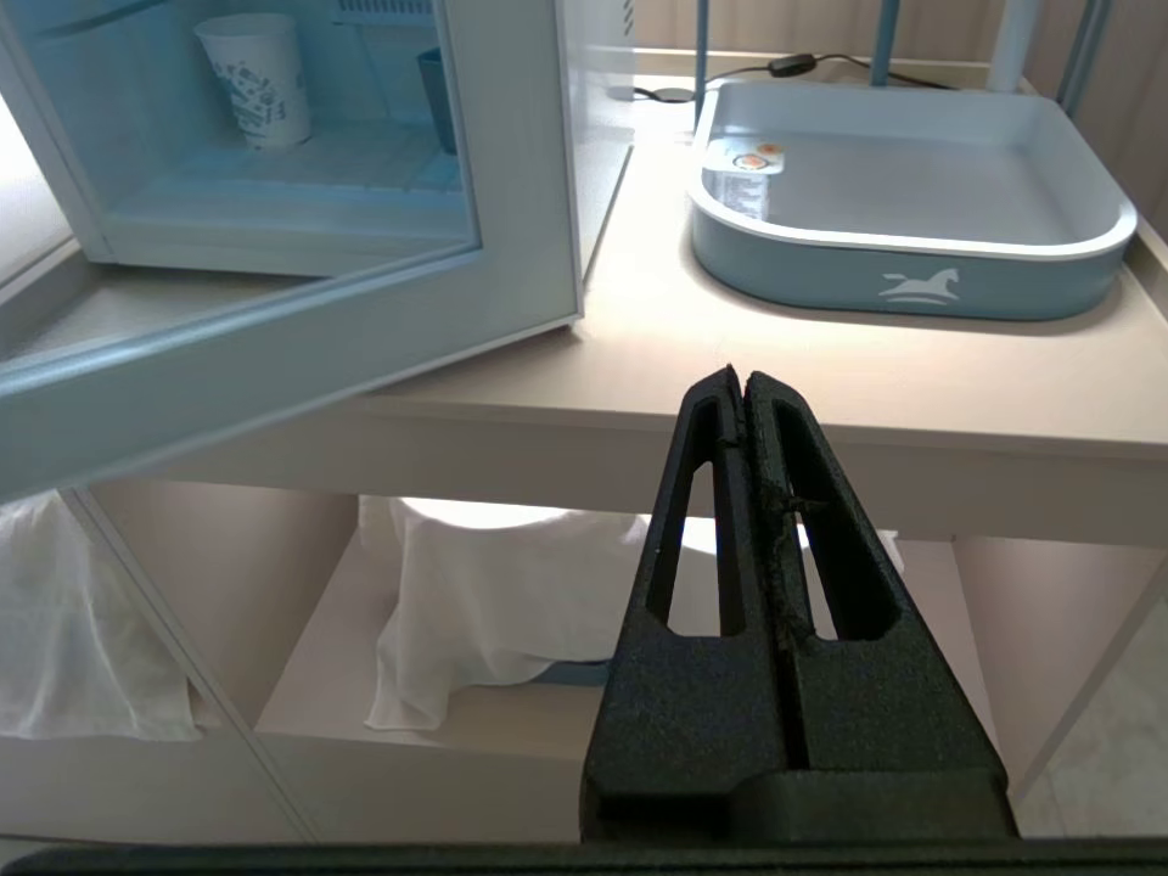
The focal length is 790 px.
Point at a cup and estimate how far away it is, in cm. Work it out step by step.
Location: (250, 40)
Endpoints: (223, 87), (302, 73)
Apparent span = sqrt((302 - 223)^2 + (87 - 73)^2) = 80 px
Actual span: about 6.0 cm
Distance = focal length * actual span / apparent span = 790 * 6.0 / 80 = 59.2 cm
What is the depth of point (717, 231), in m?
0.584
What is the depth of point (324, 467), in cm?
55.0
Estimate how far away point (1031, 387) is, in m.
0.515
